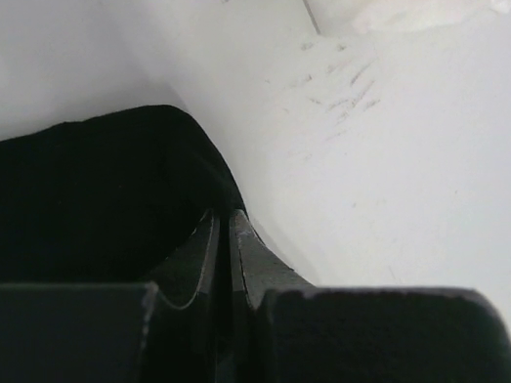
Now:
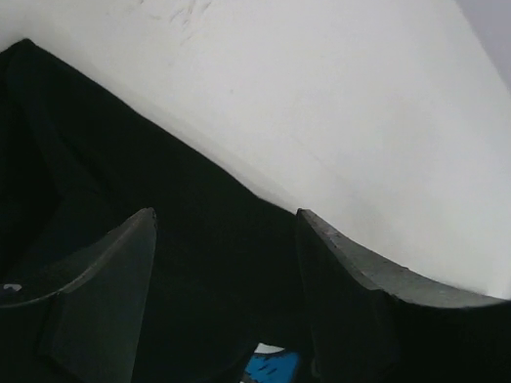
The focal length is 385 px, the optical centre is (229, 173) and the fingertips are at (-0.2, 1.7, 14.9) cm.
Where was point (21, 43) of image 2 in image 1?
[162, 106]
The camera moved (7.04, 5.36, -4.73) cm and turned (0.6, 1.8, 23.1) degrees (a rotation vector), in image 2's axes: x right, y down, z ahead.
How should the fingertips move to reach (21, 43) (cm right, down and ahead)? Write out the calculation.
Match in image 1: (162, 106)
Lens distortion: small
With the camera's turn undone = (162, 106) rotated by (-0.6, -1.8, -23.1) degrees = (130, 144)
Disparity in x = 130 - 21 = 109 px
Pixels from centre = 130 - 229 = -99 px
Depth = (focal length * move right - pixels from centre * move ahead) / disparity = (385 * 7.04 - (-99) * (-4.73)) / 109 = (2710.4 - 468.27) / 109 = 2242.13 / 109 = 20.6 cm
Right of the camera ≈ -11.3 cm
Down from the camera ≈ -7.0 cm
From the fingertips = (right, down, depth) - fingertips = (-11.3, -7.0, 20.6) - (-0.2, 1.7, 14.9) = (-11.1, -8.7, 5.7) cm
Between the fingers? no
